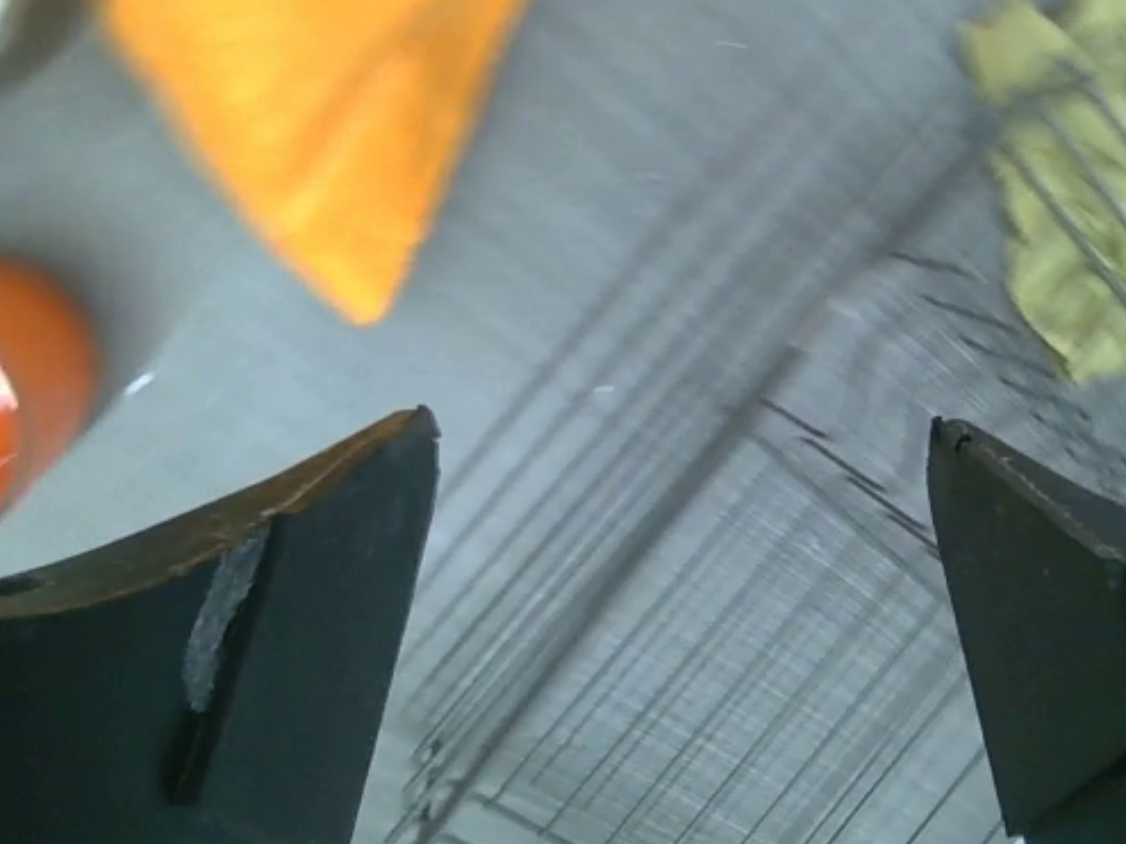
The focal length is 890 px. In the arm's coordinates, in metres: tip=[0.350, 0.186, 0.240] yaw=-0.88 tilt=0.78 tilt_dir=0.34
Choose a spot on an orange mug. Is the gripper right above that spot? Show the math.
Orange mug: at (26, 340)
Spot straight below the gripper: (505, 293)
Error right in the image: about -0.148 m
Error up in the image: about -0.005 m
Image right, in the arm's axes = (cos(yaw), sin(yaw)) = (cos(-0.88), sin(-0.88)) = (0.637, -0.771)
Image up, in the arm's axes = (-sin(yaw), cos(yaw)) = (0.771, 0.637)
Move = error right * image right + error up * image up = -0.148 * (0.637, -0.771) + (-0.005) * (0.771, 0.637) = (-0.098, 0.111) m
Goal = tip + move = (0.350, 0.186) + (-0.098, 0.111) = (0.252, 0.297) m
Distance to move = sqrt((-0.098)^2 + 0.111^2) = 0.148 m
Lined up (within 0.02 m)? 0.148 >= 0.02, so no
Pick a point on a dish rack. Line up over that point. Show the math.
Dish rack: at (694, 672)
Spot straight below the gripper: (505, 293)
Error right in the image: about 0.084 m
Error up in the image: about -0.182 m
Image right, in the arm's axes = (cos(yaw), sin(yaw)) = (cos(-0.88), sin(-0.88)) = (0.637, -0.771)
Image up, in the arm's axes = (-sin(yaw), cos(yaw)) = (0.771, 0.637)
Move = error right * image right + error up * image up = 0.084 * (0.637, -0.771) + (-0.182) * (0.771, 0.637) = (-0.087, -0.181) m
Goal = tip + move = (0.350, 0.186) + (-0.087, -0.181) = (0.263, 0.005) m
Distance to move = sqrt((-0.087)^2 + (-0.181)^2) = 0.201 m
Lined up before the move (within 0.02 m)? 0.201 >= 0.02, so no
